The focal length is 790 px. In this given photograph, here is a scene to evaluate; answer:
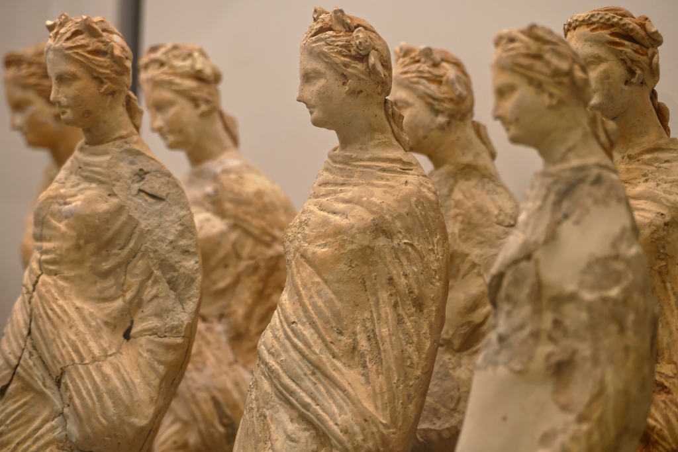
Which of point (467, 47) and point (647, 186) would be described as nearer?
point (647, 186)

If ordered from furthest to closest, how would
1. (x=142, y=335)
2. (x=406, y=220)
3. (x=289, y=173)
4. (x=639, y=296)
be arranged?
1. (x=289, y=173)
2. (x=142, y=335)
3. (x=406, y=220)
4. (x=639, y=296)

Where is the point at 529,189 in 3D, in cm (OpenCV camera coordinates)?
(42, -8, 174)

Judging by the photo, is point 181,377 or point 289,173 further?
point 289,173

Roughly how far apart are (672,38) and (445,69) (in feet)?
2.82

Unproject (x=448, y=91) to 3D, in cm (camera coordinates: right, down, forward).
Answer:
(44, -53, 314)

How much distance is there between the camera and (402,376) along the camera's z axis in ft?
7.13

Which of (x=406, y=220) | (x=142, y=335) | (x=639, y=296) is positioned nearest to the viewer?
(x=639, y=296)

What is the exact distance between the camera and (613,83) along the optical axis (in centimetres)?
244

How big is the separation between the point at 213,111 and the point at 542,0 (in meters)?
1.70

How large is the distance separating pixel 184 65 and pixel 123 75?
41.9 inches

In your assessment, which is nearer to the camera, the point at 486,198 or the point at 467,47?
the point at 486,198

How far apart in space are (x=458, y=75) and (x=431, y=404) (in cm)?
130

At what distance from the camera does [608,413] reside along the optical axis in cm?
161

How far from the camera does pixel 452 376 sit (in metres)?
3.00

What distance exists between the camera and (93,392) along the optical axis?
8.70ft

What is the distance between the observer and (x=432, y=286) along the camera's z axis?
2.25 metres

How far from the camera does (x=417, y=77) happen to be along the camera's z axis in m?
3.16

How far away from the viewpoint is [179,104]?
13.0ft

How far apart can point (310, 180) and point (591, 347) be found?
287 centimetres

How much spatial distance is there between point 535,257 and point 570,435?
0.37 metres

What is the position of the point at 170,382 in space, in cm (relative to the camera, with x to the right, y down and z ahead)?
(-59, 55, 277)

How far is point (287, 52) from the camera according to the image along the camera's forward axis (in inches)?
177
